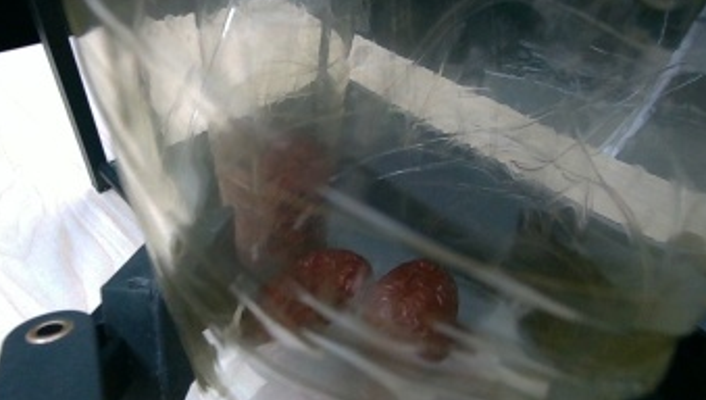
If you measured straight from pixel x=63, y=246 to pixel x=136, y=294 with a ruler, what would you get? 21 cm
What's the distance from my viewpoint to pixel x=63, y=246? 23 cm
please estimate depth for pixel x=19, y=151 29 cm
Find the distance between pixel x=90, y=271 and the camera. 22 cm
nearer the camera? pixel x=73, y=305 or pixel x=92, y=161 Pixel x=73, y=305
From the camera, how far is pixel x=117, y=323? 7 cm
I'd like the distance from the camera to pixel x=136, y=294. 7 cm
